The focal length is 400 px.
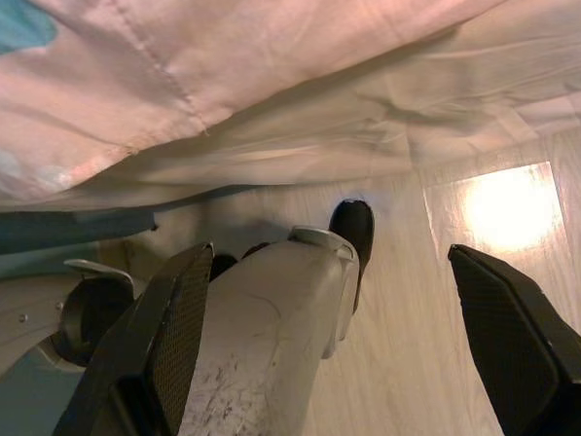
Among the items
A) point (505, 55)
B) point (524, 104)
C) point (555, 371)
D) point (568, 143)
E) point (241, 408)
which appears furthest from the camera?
point (568, 143)

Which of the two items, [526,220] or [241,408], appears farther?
[526,220]

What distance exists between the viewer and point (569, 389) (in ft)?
0.22

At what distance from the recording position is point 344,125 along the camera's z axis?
0.920 feet

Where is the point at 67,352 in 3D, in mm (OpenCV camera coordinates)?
(-196, 119, 350)

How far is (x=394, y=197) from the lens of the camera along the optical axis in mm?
626

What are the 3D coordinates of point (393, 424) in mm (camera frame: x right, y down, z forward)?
(167, 334, 640)

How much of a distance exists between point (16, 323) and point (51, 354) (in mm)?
60

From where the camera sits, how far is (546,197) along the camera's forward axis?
22.73 inches

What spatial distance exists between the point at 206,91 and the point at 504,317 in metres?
0.13

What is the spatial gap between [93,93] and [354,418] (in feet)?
2.15

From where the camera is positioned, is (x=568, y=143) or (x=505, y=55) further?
(x=568, y=143)

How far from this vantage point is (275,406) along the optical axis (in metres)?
0.13

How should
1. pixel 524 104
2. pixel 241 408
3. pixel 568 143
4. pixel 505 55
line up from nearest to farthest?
1. pixel 241 408
2. pixel 505 55
3. pixel 524 104
4. pixel 568 143

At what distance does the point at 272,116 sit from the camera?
0.24m

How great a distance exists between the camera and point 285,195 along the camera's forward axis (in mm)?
664

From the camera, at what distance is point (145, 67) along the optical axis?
14.5 centimetres

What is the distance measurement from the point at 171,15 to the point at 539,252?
62.3 centimetres

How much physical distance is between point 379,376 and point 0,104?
0.63 meters

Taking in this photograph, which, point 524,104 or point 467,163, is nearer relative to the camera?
point 524,104

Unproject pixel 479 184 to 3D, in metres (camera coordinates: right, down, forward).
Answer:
(0.291, -0.052, 0.598)

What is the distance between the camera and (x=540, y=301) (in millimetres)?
80

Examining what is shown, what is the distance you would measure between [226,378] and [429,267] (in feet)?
1.80
